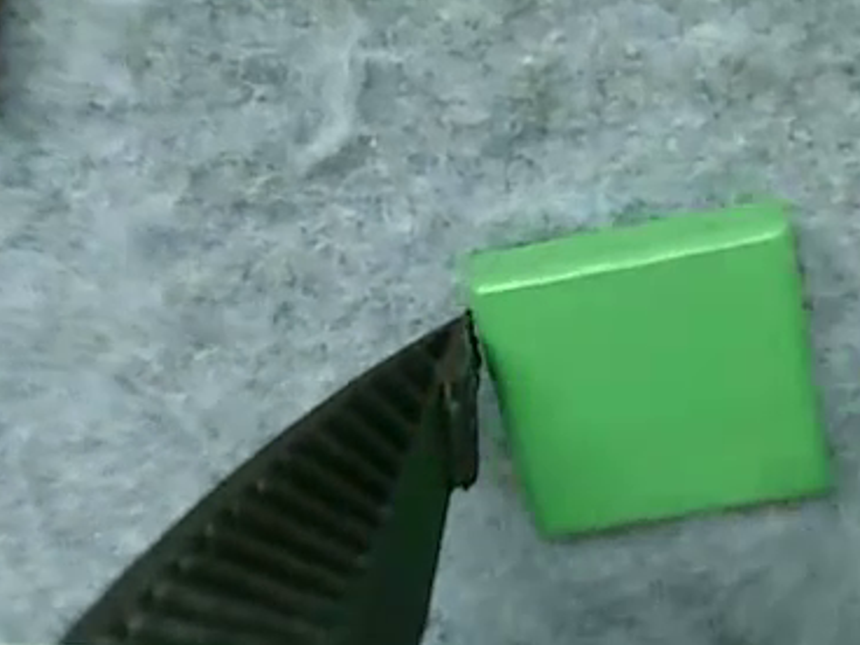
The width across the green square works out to 3cm.
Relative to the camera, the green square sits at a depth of 12cm.
